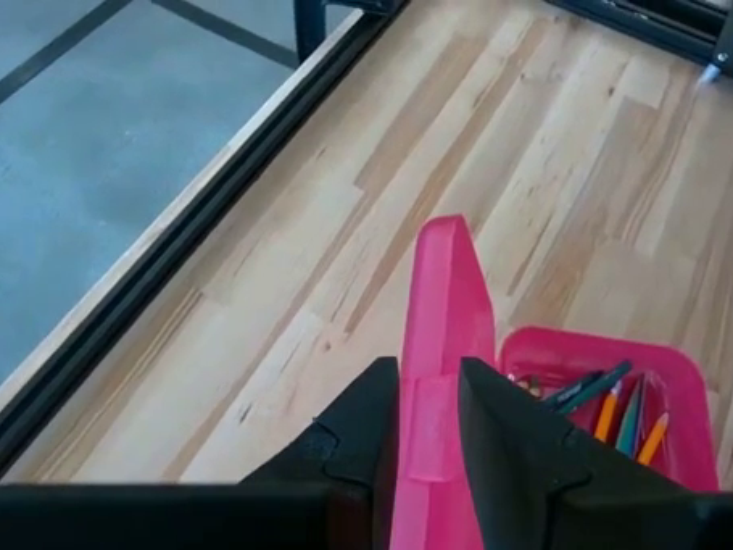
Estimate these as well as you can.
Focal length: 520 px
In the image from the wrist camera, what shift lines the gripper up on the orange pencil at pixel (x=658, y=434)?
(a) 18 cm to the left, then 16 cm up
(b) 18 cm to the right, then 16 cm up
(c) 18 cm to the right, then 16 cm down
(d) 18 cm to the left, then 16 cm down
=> (c)
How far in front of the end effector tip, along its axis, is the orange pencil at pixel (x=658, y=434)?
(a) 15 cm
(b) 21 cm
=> (b)
